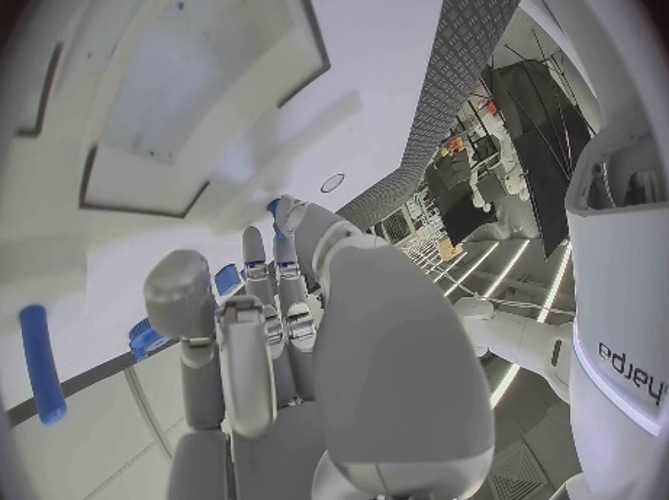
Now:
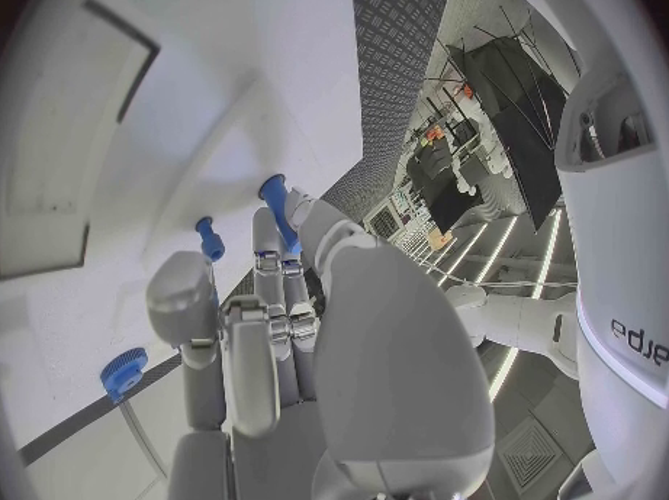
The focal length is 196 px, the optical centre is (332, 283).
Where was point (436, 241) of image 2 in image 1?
[446, 251]
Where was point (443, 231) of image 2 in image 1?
[454, 242]
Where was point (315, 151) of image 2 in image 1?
[367, 158]
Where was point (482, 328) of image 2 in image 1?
[486, 340]
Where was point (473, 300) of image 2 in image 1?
[481, 313]
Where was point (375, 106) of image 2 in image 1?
[418, 127]
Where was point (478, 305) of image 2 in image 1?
[485, 317]
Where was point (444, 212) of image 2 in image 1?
[457, 224]
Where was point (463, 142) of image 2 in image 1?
[483, 158]
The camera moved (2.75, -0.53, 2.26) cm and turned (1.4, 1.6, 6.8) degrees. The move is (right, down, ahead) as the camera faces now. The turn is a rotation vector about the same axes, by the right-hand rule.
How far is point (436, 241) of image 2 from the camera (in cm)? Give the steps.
Same point in image 1: (446, 251)
Lens distortion: too large to triangulate
Depth by eye ~ 305.6 cm
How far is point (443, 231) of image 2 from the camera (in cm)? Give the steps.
Same point in image 1: (454, 242)
Lens distortion: too large to triangulate
Depth by eye ~ 247.5 cm
